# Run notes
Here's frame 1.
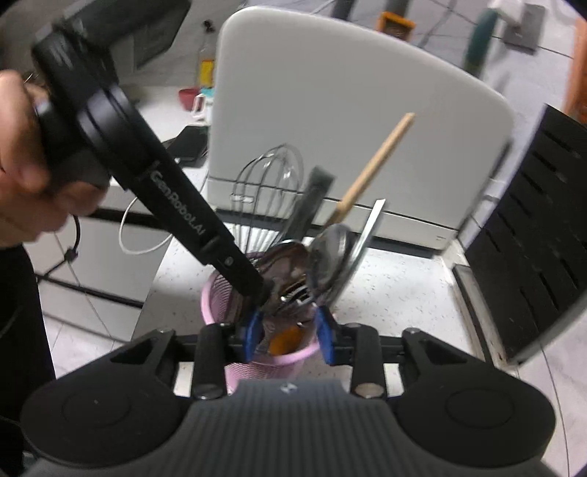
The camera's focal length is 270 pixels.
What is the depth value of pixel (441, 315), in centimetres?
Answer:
roughly 32.1 centimetres
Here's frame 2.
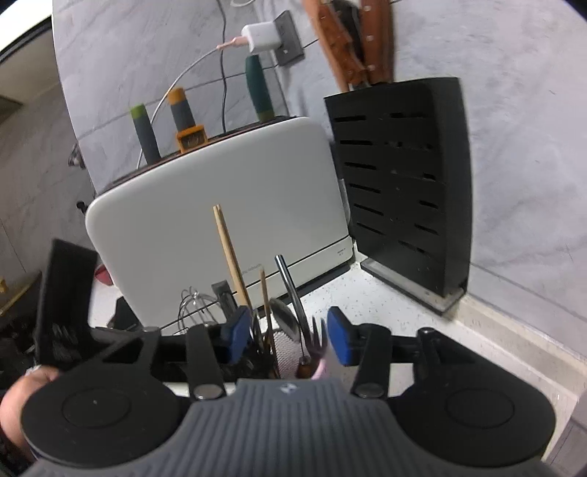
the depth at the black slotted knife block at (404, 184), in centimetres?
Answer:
roughly 25.5 centimetres
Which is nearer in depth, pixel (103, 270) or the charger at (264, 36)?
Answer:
the charger at (264, 36)
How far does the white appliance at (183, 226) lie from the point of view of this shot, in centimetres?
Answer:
roughly 34.4 centimetres
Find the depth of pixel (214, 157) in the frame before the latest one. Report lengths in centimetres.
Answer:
roughly 30.7 centimetres
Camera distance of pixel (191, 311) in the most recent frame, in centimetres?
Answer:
roughly 38.7 centimetres
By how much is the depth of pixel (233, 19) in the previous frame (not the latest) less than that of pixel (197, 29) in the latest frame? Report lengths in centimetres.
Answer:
17.2 centimetres
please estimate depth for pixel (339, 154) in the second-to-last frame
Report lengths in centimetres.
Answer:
roughly 30.0 centimetres
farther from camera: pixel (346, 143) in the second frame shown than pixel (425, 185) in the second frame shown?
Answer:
yes
